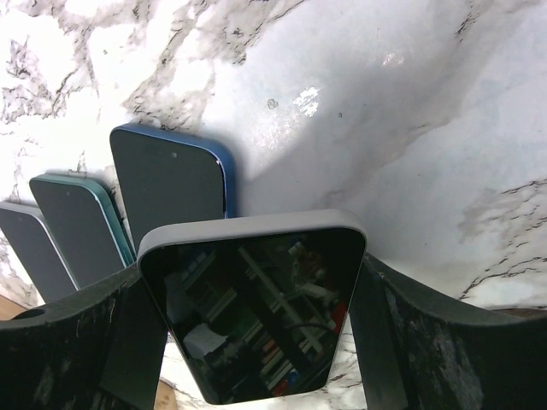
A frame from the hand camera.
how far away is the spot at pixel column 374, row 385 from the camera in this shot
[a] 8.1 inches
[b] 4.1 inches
[b]

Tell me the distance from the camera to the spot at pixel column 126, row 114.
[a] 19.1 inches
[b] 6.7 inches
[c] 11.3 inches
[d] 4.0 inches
[b]

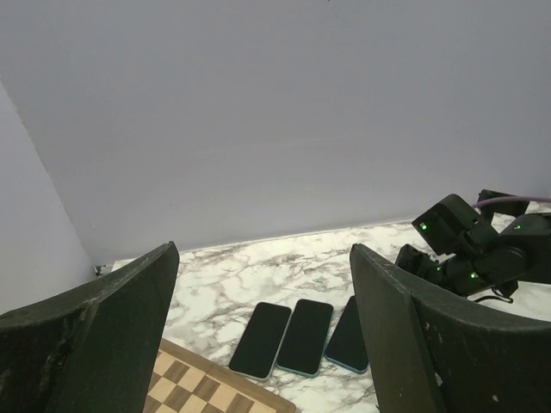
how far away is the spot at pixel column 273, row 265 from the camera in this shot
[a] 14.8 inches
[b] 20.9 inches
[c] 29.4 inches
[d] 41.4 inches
[c]

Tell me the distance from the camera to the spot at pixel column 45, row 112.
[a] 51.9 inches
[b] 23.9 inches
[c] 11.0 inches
[b]

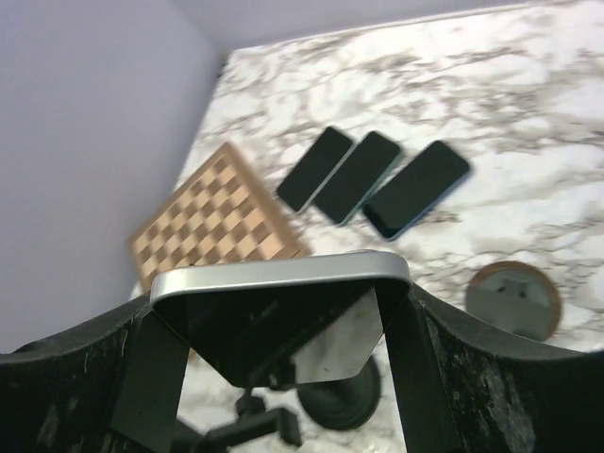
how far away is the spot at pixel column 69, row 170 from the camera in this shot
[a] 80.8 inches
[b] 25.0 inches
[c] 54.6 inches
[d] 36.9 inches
[b]

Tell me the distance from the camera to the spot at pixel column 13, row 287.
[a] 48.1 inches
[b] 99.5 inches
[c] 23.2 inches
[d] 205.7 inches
[c]

